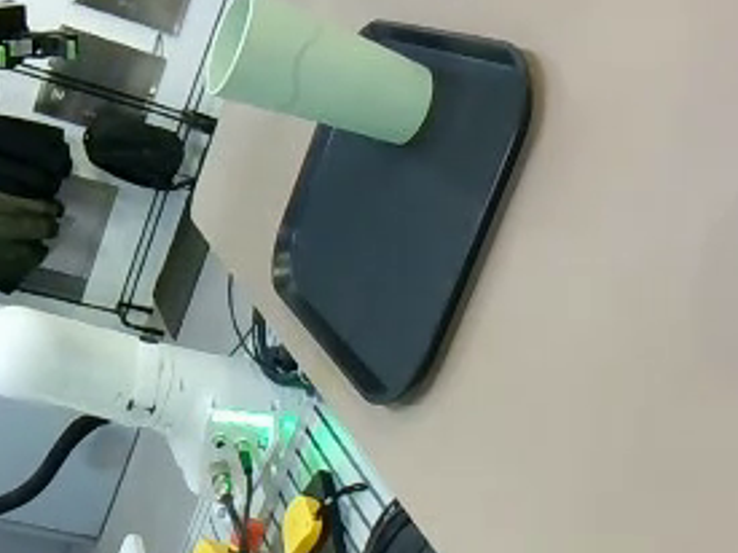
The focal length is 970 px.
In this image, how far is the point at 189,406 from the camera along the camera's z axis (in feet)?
3.73

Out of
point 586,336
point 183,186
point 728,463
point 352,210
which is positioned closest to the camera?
point 728,463

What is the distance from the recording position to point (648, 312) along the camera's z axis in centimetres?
47.4

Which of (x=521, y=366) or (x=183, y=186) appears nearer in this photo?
(x=521, y=366)

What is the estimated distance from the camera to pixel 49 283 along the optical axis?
458.6 centimetres

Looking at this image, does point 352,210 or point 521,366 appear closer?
point 521,366

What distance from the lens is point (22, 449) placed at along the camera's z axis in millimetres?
4340

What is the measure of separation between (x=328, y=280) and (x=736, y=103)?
0.44m

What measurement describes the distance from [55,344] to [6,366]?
6.0 centimetres

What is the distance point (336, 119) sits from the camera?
73.2cm

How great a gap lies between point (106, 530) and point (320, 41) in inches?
170.30

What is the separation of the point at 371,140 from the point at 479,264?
0.775 feet

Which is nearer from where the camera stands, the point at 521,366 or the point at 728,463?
the point at 728,463

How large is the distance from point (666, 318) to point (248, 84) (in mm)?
356

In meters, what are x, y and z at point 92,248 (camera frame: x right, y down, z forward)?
(-1.346, -0.147, 4.617)

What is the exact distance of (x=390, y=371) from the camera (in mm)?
681

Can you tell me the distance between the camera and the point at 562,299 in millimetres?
540

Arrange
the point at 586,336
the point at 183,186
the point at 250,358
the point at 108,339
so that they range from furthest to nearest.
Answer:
the point at 183,186
the point at 250,358
the point at 108,339
the point at 586,336

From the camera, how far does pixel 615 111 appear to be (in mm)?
541

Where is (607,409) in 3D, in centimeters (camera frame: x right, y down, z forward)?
(12.2, 6.6, 48.2)

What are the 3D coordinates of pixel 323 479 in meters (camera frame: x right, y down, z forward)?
(-0.048, 0.220, 1.038)

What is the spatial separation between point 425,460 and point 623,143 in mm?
238

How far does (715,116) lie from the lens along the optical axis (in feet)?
1.52
